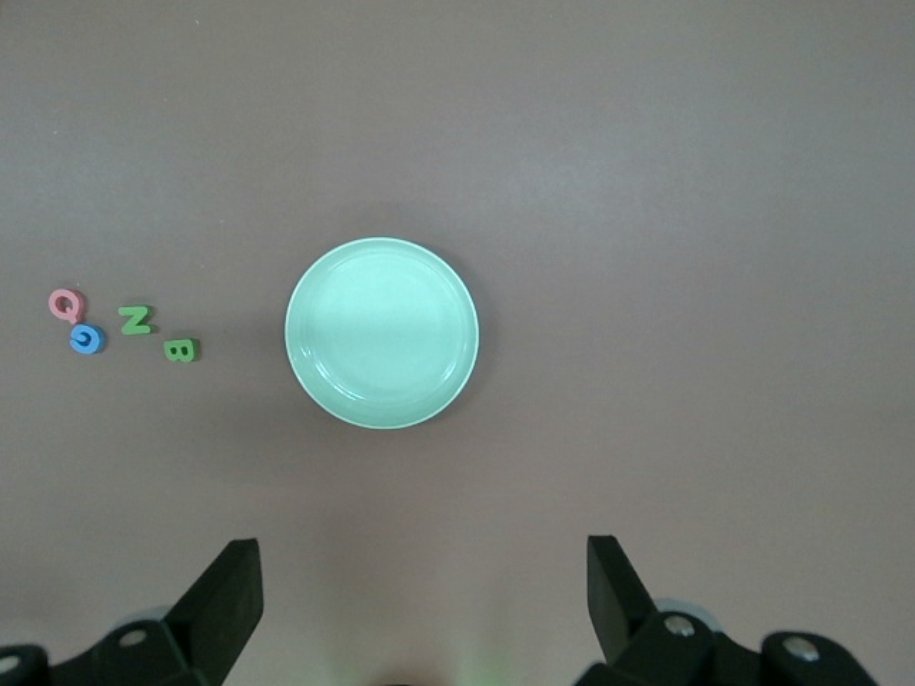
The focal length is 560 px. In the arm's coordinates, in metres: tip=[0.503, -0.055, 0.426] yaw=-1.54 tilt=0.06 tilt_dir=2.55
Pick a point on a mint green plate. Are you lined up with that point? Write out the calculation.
Mint green plate: at (382, 329)
Where the gripper would land: (460, 335)
Offset right in the image ≈ -0.083 m
Offset up in the image ≈ 0.007 m
Image right, in the arm's axes = (cos(yaw), sin(yaw)) = (cos(-1.54), sin(-1.54)) = (0.031, -1.000)
Image up, in the arm's axes = (-sin(yaw), cos(yaw)) = (1.000, 0.031)
Move = offset right · image right + offset up · image up = -0.083 · (0.031, -1.000) + 0.007 · (1.000, 0.031) = (0.004, 0.083) m
Target = tip + move = (0.503, -0.055) + (0.004, 0.083) = (0.507, 0.028) m
Length of the move = √(0.004² + 0.083²) = 0.083 m
Lined up (within 0.02 m)? 0.083 ≥ 0.02, so no
